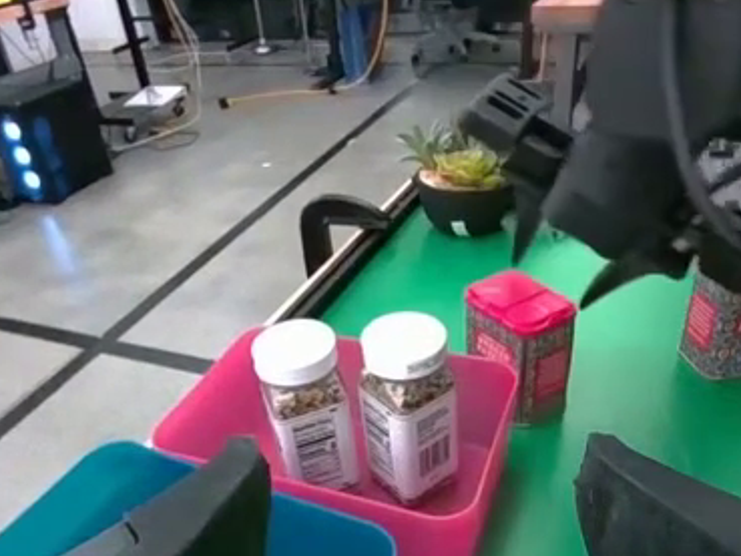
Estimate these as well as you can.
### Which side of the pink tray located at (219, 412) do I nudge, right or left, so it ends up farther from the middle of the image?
right

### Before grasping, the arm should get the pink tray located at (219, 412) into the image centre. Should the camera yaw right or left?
left

